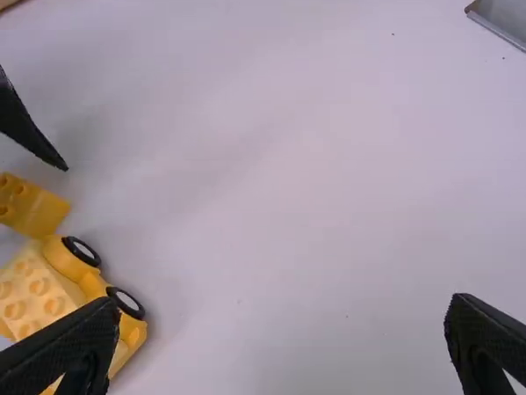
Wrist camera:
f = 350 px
<question>If x were measured leftward from the right edge, which of the block seen at (x=32, y=210) and the image centre would have the higher x, the centre or the object?</question>
<answer>the object</answer>
<question>Suppose the yellow build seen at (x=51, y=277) is slid to the right in the camera's view while the gripper stays still. Relative to the gripper, is the yellow build moving away from it or toward it?</question>
<answer>toward it</answer>
<question>If the camera were rotated 180 degrees about its viewing axis, would the yellow build appear to the right of the gripper?</question>
<answer>yes</answer>
